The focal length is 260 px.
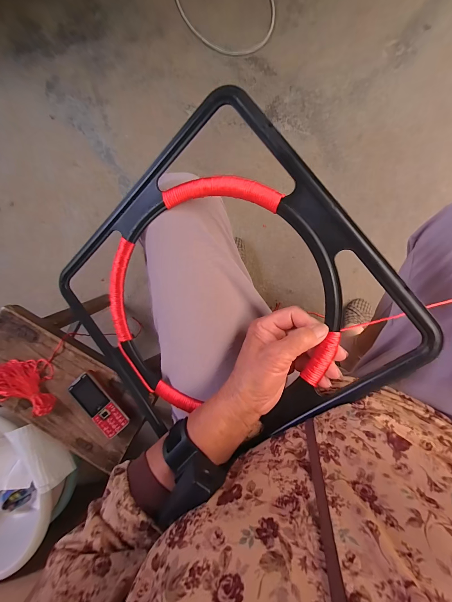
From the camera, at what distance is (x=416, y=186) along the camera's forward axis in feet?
2.418

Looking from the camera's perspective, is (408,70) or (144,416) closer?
(144,416)

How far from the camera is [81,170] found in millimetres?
875

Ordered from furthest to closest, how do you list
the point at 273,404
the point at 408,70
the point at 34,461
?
1. the point at 408,70
2. the point at 34,461
3. the point at 273,404

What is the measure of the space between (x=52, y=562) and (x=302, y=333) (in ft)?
1.053

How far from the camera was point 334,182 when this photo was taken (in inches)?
31.62

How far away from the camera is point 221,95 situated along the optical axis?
0.246 metres

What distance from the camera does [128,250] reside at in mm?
324

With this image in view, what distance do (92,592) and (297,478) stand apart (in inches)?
7.81

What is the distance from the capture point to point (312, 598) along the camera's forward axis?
15.0 cm

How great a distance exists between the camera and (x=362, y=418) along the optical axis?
244mm

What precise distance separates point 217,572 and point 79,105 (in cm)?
114.9

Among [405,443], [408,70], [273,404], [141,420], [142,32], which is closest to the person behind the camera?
[405,443]

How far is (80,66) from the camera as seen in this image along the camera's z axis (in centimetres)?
88.8

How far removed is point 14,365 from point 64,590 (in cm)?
44.1

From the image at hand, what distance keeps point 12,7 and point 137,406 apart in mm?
1420

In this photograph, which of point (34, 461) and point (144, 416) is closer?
point (144, 416)

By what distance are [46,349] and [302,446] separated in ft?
1.809

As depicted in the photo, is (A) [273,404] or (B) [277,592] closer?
(B) [277,592]

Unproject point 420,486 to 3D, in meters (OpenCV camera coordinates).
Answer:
(0.141, 0.133, 0.190)

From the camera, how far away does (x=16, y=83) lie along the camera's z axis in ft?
2.709

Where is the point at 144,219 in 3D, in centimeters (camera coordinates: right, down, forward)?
(-9.7, -9.7, 30.9)

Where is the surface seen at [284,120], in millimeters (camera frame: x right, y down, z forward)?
(182, -559, 785)
